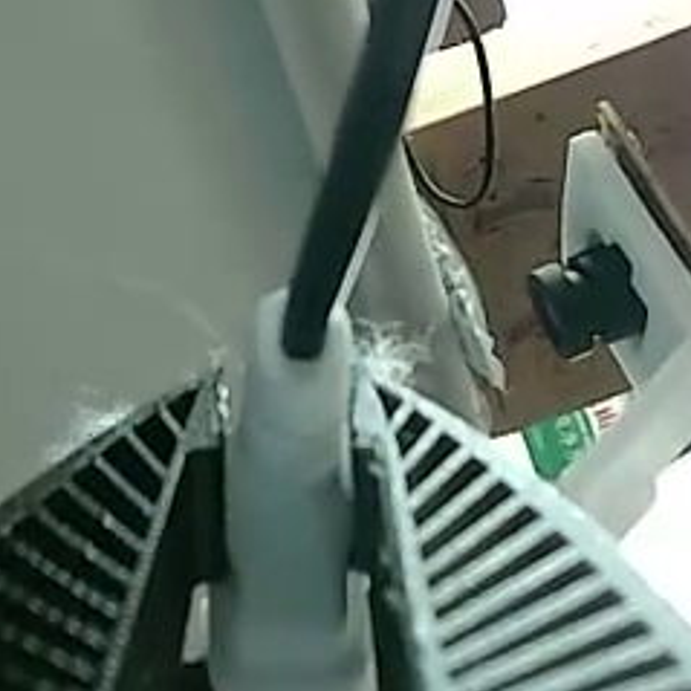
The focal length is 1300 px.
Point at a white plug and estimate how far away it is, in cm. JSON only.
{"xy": [279, 533], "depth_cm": 12.1}
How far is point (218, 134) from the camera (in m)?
0.49
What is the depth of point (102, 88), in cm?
46.5
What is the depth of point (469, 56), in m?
0.57
